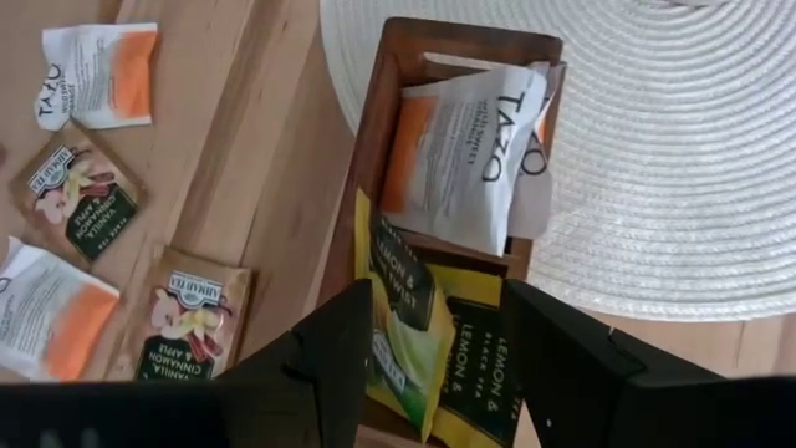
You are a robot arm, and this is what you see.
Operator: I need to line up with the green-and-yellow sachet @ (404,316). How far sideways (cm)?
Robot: left by 1.1 cm
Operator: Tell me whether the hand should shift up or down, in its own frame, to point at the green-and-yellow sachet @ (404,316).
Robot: down
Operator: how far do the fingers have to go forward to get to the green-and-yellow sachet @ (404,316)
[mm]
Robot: 29 mm
